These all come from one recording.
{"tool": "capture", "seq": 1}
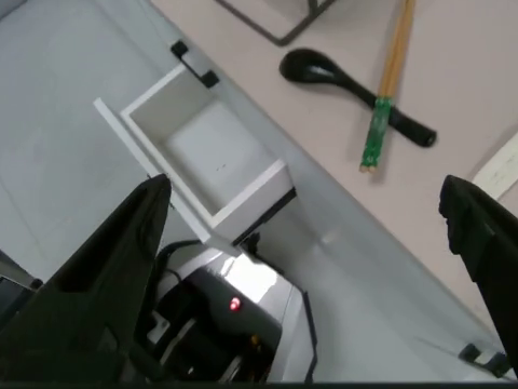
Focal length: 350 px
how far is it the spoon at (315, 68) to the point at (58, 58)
154 centimeters
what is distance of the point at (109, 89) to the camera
138 centimeters
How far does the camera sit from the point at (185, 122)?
84 centimeters
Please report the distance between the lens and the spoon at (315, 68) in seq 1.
32 centimeters
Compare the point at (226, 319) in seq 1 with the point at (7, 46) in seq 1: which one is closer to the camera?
the point at (226, 319) in seq 1
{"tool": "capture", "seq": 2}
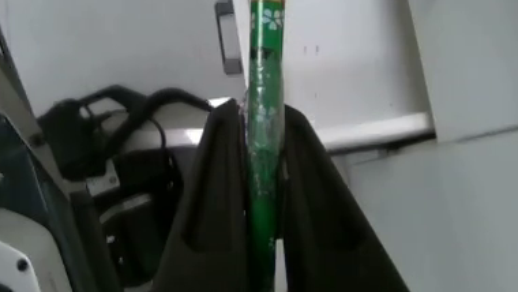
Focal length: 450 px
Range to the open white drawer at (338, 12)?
65 centimeters
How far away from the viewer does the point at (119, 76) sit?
102 centimeters
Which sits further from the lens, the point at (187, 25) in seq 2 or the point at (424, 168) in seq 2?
the point at (187, 25) in seq 2
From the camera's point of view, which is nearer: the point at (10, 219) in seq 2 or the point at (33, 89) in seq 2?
the point at (10, 219) in seq 2
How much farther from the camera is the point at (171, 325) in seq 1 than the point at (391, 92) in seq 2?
26 centimeters
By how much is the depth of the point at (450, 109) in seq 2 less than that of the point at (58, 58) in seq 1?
107 centimeters
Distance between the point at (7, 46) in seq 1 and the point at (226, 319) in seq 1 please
158 centimeters
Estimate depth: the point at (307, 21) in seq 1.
36 centimeters
